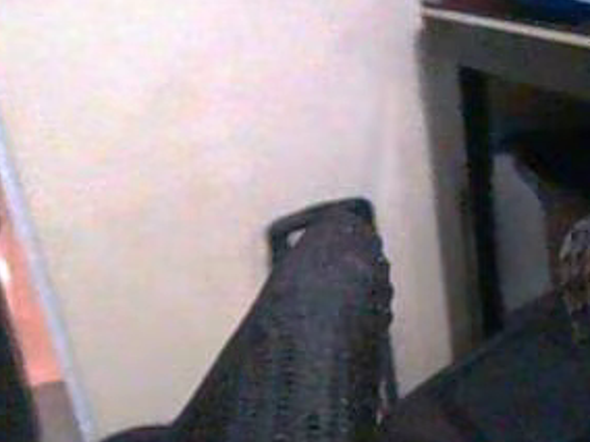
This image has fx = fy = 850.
Is pixel x=545, y=216 at a shallower depth than pixel x=156, y=129?
No
How much distance separates the camera from pixel x=414, y=200 (millimetres)?
Approximately 1083 millimeters
What's the as-the-crow-flies distance from pixel x=248, y=131 to pixel x=545, y=216 (millimetres)?
Approximately 417 millimeters
What depth would a depth sensor at the camera report for pixel x=248, y=131 (millimetres)?
Approximately 992 millimeters
Between pixel x=65, y=324 and pixel x=210, y=73, what's the distance (millimetres)?
Approximately 327 millimeters
Can you tell how far pixel x=188, y=79 is from the camera (millimetres)?
Approximately 955 millimeters
